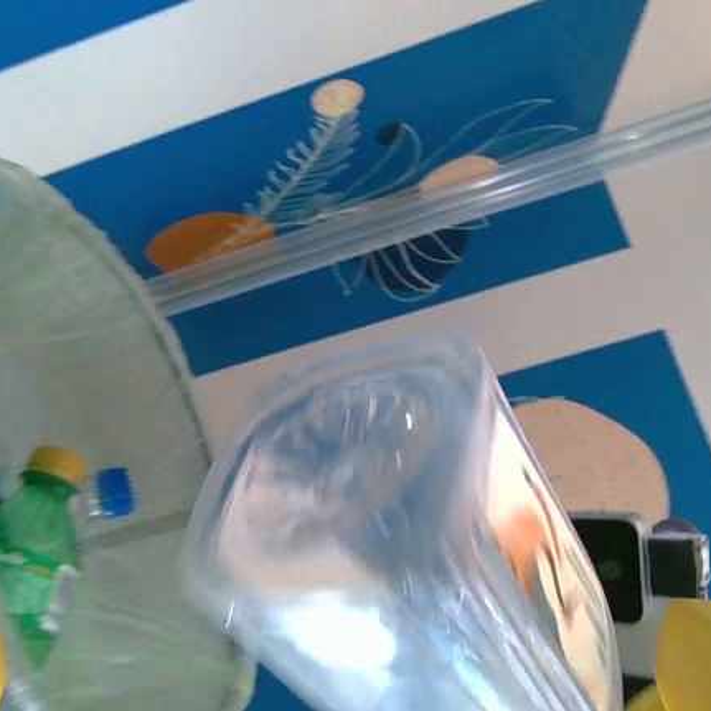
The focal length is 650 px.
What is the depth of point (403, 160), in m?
0.76
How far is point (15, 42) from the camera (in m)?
0.49
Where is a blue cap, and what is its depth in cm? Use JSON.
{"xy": [113, 490], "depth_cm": 39.5}
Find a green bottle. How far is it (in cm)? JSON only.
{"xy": [33, 553], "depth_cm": 31.3}
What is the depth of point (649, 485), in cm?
74.7
